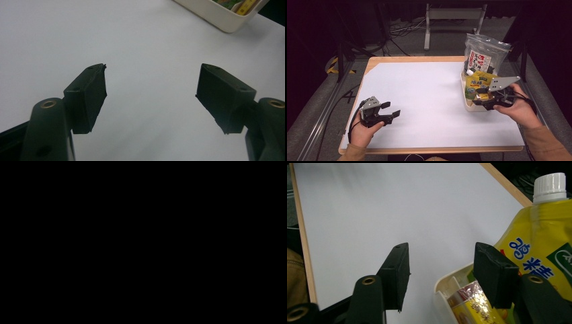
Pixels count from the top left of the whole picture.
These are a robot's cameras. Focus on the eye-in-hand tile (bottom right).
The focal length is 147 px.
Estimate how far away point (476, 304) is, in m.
0.139
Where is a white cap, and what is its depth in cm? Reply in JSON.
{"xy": [549, 185], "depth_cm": 11.2}
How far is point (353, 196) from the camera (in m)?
0.334
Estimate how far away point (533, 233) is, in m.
0.129
